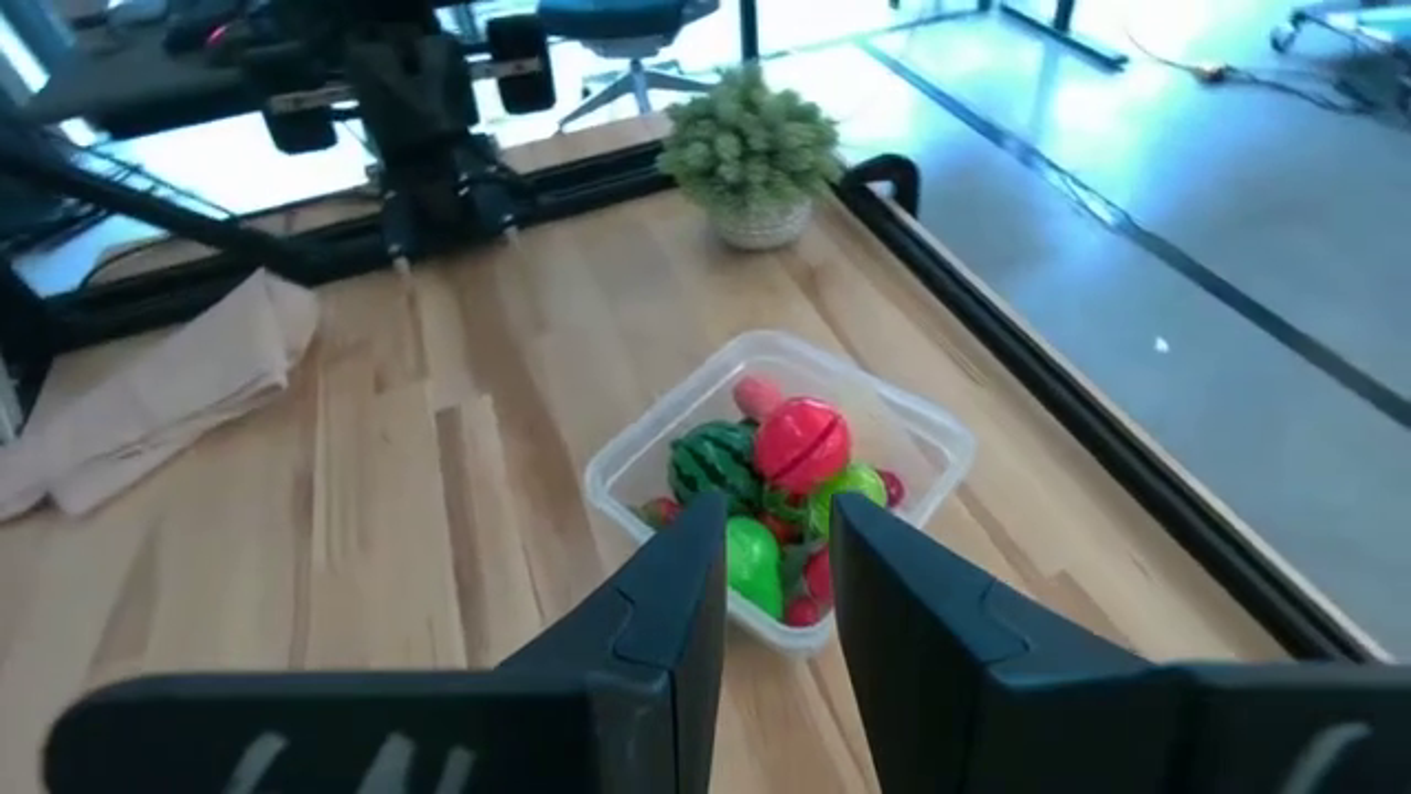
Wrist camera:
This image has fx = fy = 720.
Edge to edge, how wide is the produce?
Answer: 6.0 cm
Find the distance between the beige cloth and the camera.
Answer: 54.6 cm
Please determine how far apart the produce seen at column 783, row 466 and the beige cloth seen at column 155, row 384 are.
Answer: 49.4 cm
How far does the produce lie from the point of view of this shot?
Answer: 40.2 cm
